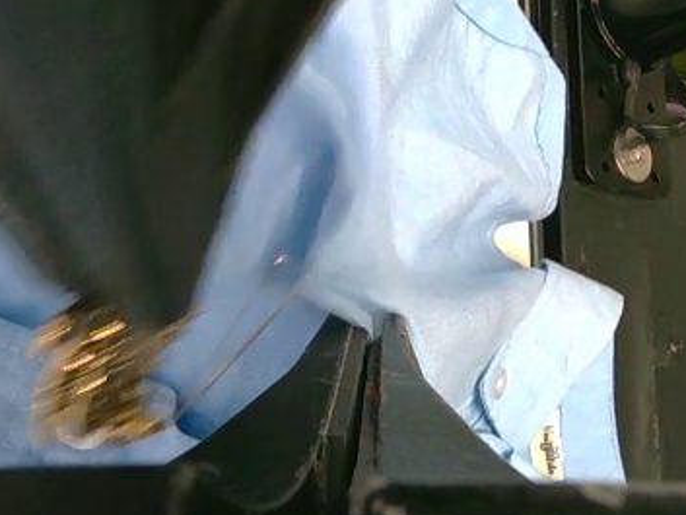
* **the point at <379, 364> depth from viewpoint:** 0.11m.
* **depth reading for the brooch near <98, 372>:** 0.10m.
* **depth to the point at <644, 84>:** 0.40m.
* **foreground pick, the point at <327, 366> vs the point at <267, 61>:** The point at <267, 61>.
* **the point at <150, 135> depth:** 0.07m.
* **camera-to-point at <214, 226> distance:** 0.10m.
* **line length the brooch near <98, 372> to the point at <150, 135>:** 0.04m.
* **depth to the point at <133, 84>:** 0.07m.
